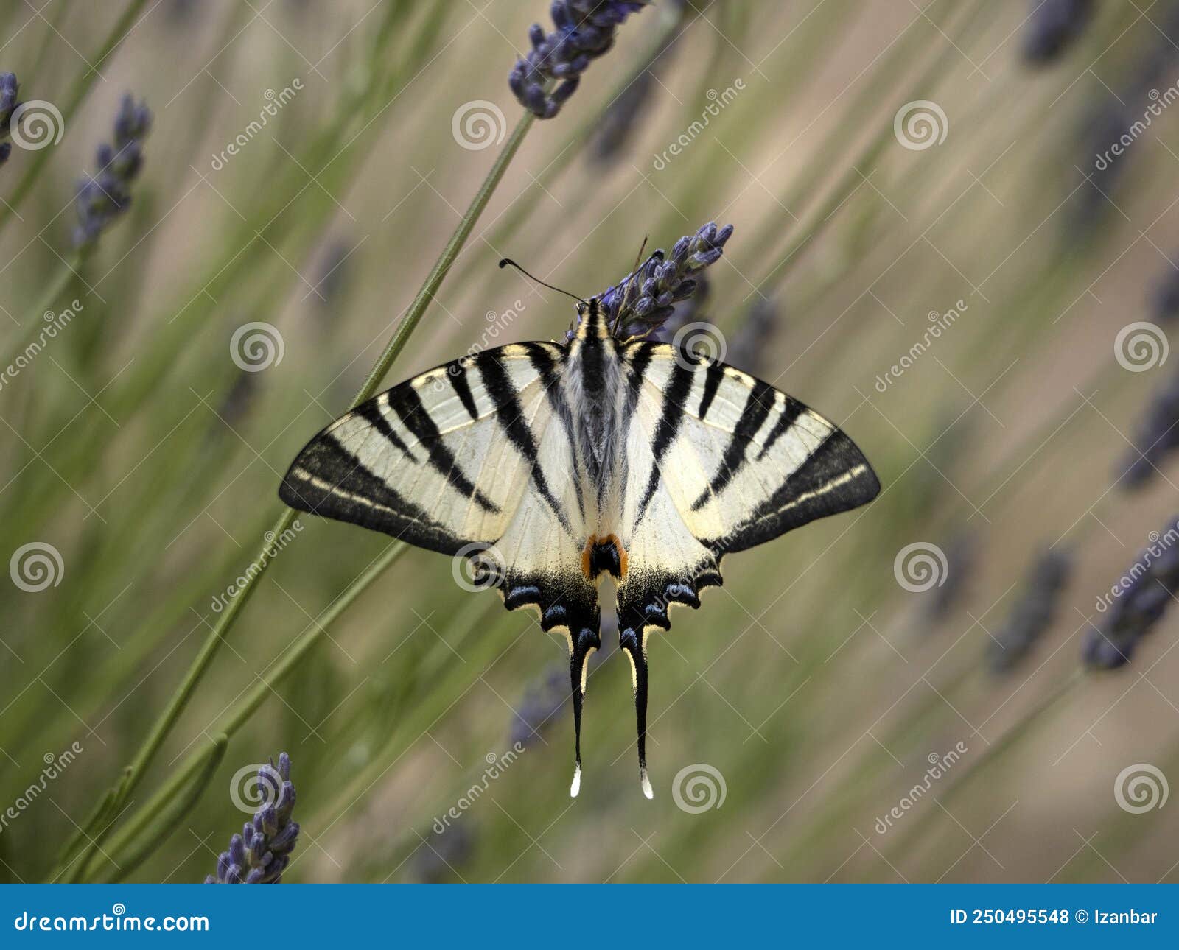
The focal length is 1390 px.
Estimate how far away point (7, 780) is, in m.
0.199
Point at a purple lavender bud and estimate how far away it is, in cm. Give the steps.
Pixel: (112, 174)
Edge pixels: (82, 247), (141, 103)
Size in pixels = √((141 - 82)² + (247 - 103)²) = 156 px
Real size ≈ 2.0 cm
Depth = focal length · real size / size in pixels = 1390 · 2.0 / 156 = 17.8 cm
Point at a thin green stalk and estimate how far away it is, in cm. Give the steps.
Pixel: (286, 520)
Edge pixels: (79, 861), (527, 113)
Size in pixels = √((527 - 79)² + (861 - 113)²) = 872 px
Real size ≈ 9.5 cm
Depth = focal length · real size / size in pixels = 1390 · 9.5 / 872 = 15.1 cm
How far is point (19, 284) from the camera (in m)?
0.228
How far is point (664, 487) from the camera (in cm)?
19.1
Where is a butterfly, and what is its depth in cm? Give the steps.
Pixel: (586, 476)
Edge pixels: (289, 471), (878, 486)
Size in pixels = √((878 - 289)² + (486 - 471)²) = 589 px
Real size ≈ 7.8 cm
Depth = focal length · real size / size in pixels = 1390 · 7.8 / 589 = 18.4 cm
